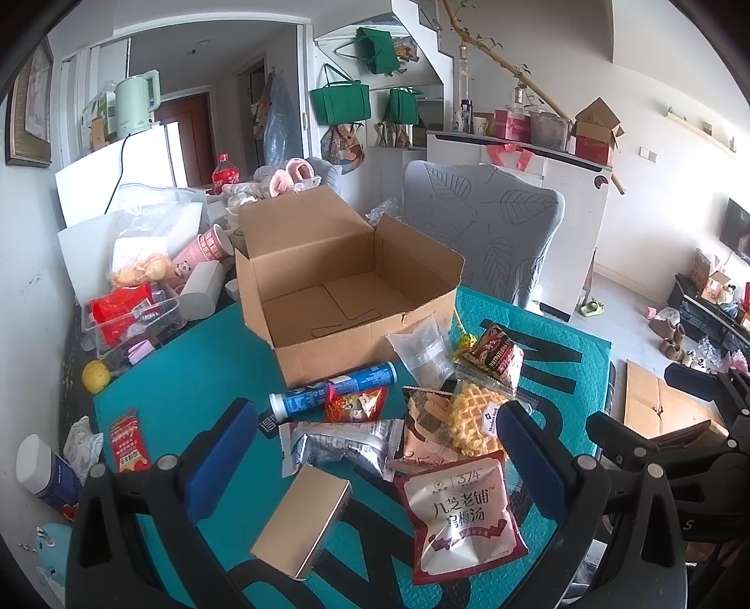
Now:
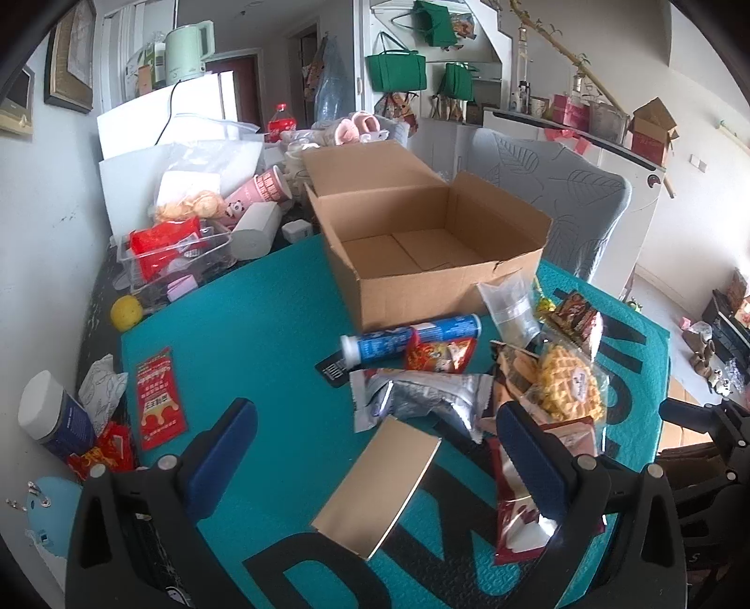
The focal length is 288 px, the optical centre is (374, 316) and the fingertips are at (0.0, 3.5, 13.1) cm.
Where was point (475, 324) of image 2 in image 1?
[390, 371]
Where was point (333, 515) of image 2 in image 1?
[267, 543]
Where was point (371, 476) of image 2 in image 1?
[293, 512]
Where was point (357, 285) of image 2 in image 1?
[273, 352]
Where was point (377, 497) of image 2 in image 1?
[298, 529]
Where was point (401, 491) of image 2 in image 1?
[317, 524]
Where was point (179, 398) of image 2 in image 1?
[147, 454]
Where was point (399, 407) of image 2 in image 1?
[318, 454]
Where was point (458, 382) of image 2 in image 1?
[366, 430]
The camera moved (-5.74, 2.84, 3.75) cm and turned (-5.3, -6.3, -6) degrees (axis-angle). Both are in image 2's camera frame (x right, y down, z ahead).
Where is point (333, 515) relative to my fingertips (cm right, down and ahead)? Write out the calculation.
In image 1: (267, 543)
Lens distortion: too large to triangulate
Estimated depth ≈ 14.9 cm
Right of the camera ≈ -2.6 cm
Down from the camera ≈ 12.5 cm
Offset = (right, down, depth) − fingertips = (-2.6, 12.5, 14.9) − (0.0, 3.5, 13.1) = (-2.6, 9.0, 1.8) cm
Is that point where the fingertips would close? no
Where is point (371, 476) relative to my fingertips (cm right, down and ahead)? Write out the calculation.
In image 1: (293, 512)
Lens distortion: too large to triangulate
Estimated depth ≈ 17.0 cm
Right of the camera ≈ -0.2 cm
Down from the camera ≈ 10.5 cm
Offset = (right, down, depth) − fingertips = (-0.2, 10.5, 17.0) − (0.0, 3.5, 13.1) = (-0.2, 7.0, 3.9) cm
Is that point where the fingertips would close? no
